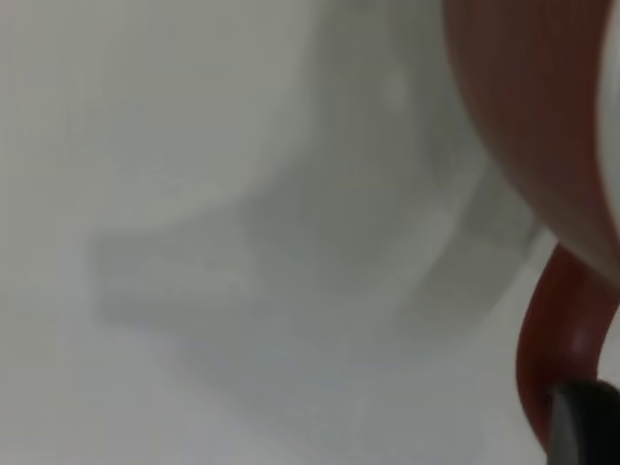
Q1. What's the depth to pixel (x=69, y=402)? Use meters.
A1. ~0.221 m.

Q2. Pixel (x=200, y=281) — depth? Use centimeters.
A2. ~20.7 cm.

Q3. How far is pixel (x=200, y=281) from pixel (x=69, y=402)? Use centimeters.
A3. ~4.7 cm.

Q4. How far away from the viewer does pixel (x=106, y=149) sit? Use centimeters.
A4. ~19.6 cm.

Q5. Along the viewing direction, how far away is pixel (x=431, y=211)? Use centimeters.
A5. ~19.8 cm.

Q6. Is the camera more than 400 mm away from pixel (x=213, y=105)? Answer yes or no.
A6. No.

